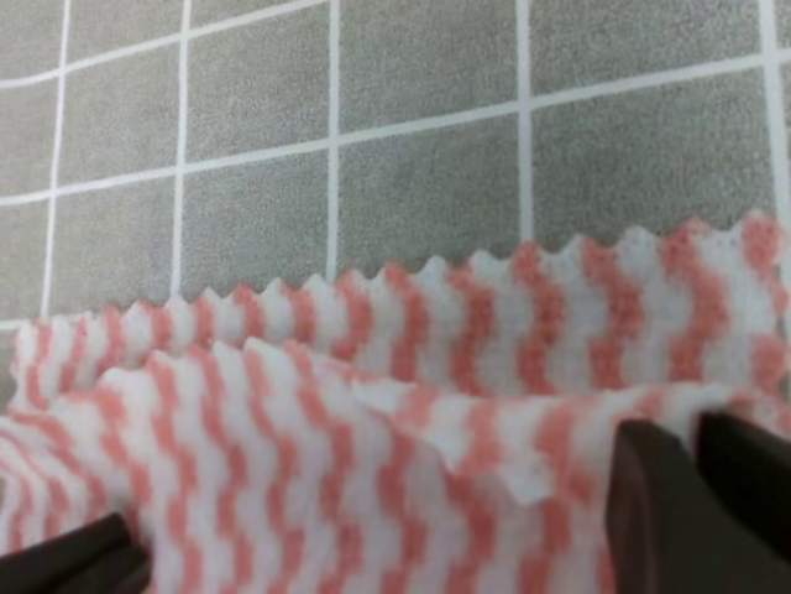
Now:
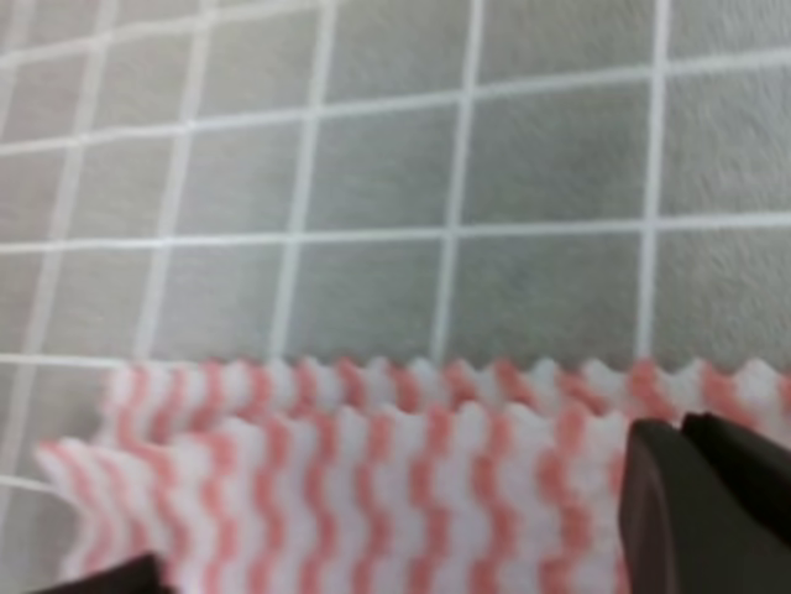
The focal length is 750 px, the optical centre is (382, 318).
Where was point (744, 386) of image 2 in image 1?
[625, 255]
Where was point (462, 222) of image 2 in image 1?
[344, 129]
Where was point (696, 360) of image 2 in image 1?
[577, 236]
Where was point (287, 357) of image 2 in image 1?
[185, 292]
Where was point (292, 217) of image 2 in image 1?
[177, 148]
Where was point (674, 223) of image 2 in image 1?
[547, 100]
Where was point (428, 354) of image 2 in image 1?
[322, 270]
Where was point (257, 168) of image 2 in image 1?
[136, 103]
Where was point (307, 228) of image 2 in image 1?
[192, 157]
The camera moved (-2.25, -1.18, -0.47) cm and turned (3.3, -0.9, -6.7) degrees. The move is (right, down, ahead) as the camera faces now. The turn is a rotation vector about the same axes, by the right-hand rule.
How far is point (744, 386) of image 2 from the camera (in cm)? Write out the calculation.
Match in image 1: (625, 255)
Lens distortion: small
With the camera's turn undone = (625, 255) rotated by (-3.3, 0.9, 6.7) degrees = (641, 328)
Disparity in x = 641 - 744 = -103 px
Pixels from centre = 641 - 382 = 259 px
Depth = (focal length × move right - pixels from centre × move ahead) / disparity = (750 × (-2.25) - 259 × (-0.47)) / (-103) = (-1687.5 - (-121.73)) / (-103) = -1565.77 / (-103) = 15.2 cm
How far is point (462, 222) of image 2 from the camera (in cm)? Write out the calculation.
Match in image 1: (344, 129)
Lens distortion: small
With the camera's turn undone = (344, 129) rotated by (-3.3, 0.9, 6.7) degrees = (376, 172)
Disparity in x = 376 - 462 = -86 px
Pixels from centre = 376 - 382 = -6 px
Depth = (focal length × move right - pixels from centre × move ahead) / disparity = (750 × (-2.25) - (-6) × (-0.47)) / (-86) = (-1687.5 - 2.82) / (-86) = -1690.32 / (-86) = 19.7 cm
